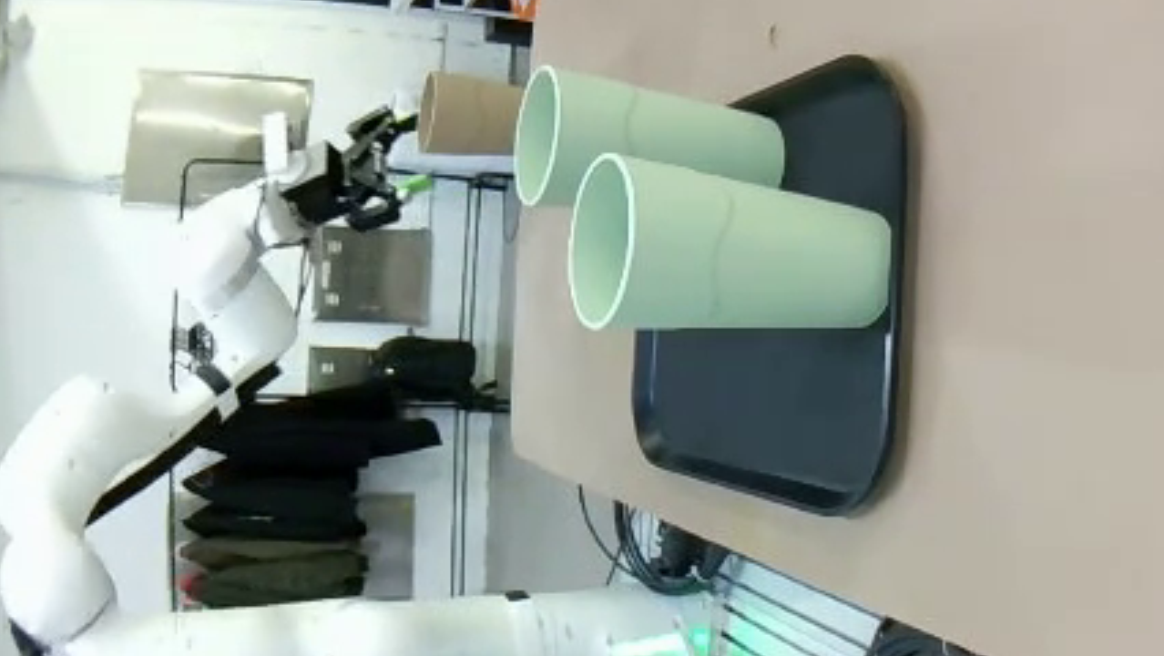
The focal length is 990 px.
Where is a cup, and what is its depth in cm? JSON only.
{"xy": [577, 116], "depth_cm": 54.4}
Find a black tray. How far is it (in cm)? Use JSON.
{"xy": [771, 414], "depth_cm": 63.6}
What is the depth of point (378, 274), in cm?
416.3
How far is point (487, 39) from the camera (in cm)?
405.5
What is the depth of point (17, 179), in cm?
343.9
